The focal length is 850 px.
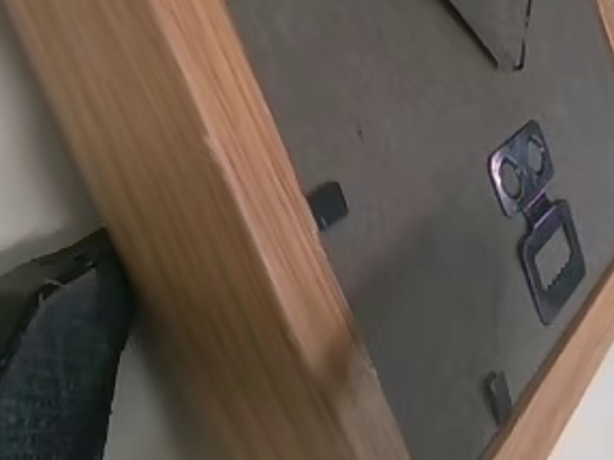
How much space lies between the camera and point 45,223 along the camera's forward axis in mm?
96

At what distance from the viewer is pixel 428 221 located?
111mm

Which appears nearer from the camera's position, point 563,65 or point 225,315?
point 225,315

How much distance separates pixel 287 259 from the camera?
0.277 ft

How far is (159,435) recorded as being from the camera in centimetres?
10.3

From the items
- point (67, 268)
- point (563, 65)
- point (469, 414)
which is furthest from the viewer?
point (563, 65)

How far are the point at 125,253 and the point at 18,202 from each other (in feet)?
0.04

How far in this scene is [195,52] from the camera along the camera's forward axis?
3.13 inches

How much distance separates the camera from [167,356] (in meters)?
0.10

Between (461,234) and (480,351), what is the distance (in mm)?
17

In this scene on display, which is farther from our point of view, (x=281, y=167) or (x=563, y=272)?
(x=563, y=272)

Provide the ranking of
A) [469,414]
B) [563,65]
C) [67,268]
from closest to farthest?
[67,268]
[469,414]
[563,65]

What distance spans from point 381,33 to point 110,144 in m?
0.04

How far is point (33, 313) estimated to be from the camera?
73 mm

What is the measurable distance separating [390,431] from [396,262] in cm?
2.1

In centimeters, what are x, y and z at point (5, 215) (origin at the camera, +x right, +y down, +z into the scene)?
(-3.3, -0.2, 9.3)

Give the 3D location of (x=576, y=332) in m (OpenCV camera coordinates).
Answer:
(0.045, 0.017, 0.140)

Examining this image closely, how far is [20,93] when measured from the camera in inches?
3.74

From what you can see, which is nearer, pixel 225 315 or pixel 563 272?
pixel 225 315

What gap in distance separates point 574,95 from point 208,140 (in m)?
0.10

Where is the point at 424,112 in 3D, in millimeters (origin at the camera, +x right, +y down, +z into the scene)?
(16, -16, 114)

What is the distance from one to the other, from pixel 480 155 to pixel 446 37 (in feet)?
0.06

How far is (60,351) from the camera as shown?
0.251ft
